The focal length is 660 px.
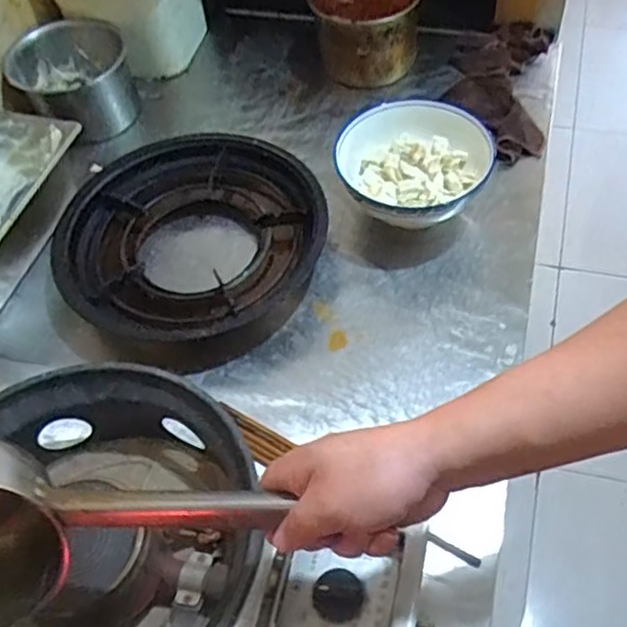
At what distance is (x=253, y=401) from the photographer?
0.755 meters

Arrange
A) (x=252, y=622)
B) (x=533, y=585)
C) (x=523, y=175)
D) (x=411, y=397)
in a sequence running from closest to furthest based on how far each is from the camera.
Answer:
(x=252, y=622) → (x=411, y=397) → (x=523, y=175) → (x=533, y=585)

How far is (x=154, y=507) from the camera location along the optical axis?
1.510ft

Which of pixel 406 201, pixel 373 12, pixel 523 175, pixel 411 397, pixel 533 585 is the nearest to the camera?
pixel 411 397

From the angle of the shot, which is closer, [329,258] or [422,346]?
[422,346]

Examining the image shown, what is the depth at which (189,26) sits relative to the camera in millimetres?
1104

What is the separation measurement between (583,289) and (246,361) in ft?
3.742

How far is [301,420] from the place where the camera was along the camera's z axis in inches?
28.98

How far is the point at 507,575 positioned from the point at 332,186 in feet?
2.773

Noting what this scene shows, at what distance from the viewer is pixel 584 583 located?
1.264m

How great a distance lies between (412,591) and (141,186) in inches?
25.18

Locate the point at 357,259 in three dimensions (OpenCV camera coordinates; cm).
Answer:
(6.0, -7.0, 87.0)

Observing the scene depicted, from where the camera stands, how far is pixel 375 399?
0.738m

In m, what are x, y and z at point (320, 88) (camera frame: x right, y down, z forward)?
(0.013, -0.349, 1.053)

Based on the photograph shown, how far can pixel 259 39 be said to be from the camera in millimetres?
1157

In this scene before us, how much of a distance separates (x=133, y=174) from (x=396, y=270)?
0.371 meters

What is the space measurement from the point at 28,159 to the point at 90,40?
22.8 cm

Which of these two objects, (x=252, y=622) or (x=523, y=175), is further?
(x=523, y=175)

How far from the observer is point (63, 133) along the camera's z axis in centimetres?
90.7

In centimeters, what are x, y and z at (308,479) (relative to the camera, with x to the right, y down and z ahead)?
(-0.2, 10.2, 40.5)

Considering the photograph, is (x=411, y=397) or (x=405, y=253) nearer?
(x=411, y=397)

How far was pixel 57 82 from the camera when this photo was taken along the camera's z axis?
3.529 feet

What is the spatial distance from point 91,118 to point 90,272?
0.322 metres
